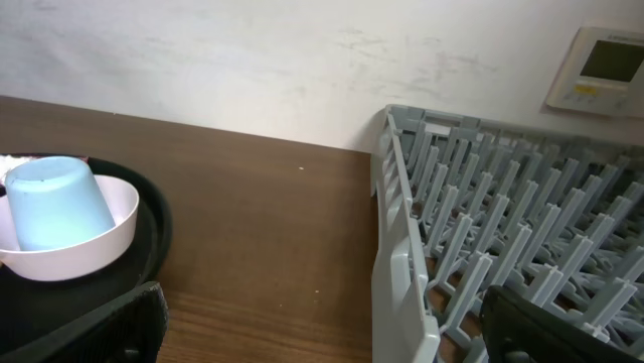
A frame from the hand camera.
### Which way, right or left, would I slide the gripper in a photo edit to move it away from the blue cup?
Right

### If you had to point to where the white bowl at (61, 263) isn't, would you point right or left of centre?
Right

